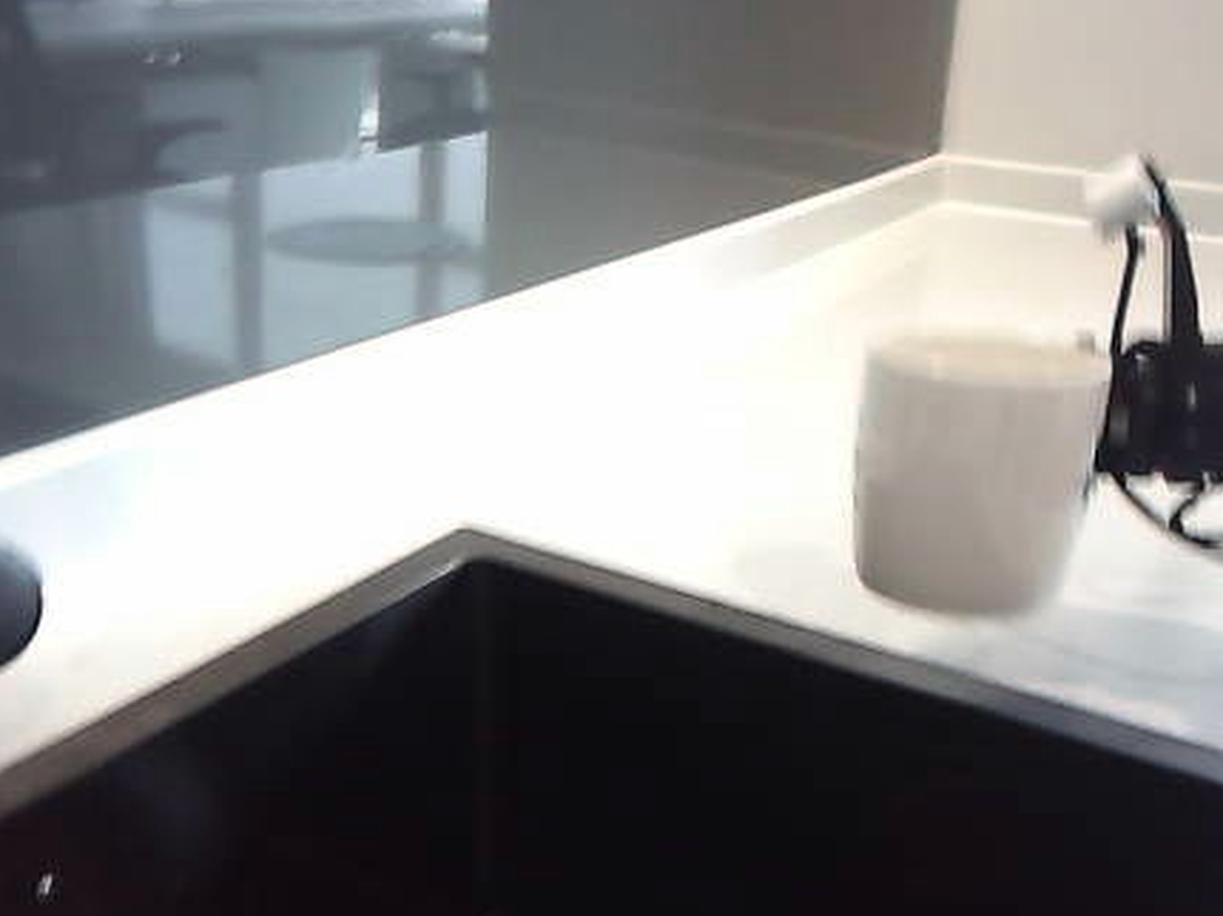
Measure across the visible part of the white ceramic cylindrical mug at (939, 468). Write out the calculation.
True span ≈ 7.8 cm
Endpoints: (857, 460), (1086, 485)
Span in the image = √((1086 − 857)² + (485 − 460)²) = 230 px
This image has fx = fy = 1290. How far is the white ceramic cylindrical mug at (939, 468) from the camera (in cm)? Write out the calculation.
Distance = focal length × true span ÷ span in the image = 1290 × 7.8 ÷ 230 = 43.7 cm
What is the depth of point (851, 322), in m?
1.001
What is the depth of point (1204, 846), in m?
0.447
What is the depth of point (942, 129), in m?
1.417
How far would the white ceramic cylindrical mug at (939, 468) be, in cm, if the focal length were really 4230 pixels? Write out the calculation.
Distance = focal length × true span ÷ span in the image = 4230 × 7.8 ÷ 230 = 143.5 cm
